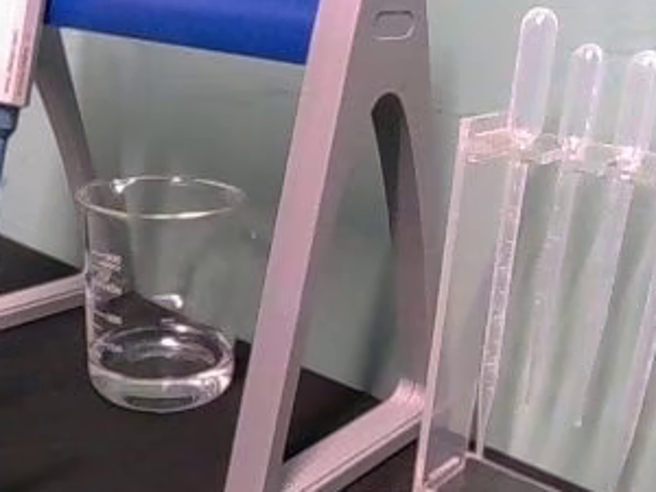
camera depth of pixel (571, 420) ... 17 inches
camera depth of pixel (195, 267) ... 19 inches
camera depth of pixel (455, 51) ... 18 inches
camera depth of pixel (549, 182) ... 16 inches
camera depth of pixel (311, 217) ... 14 inches
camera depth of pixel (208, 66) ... 22 inches
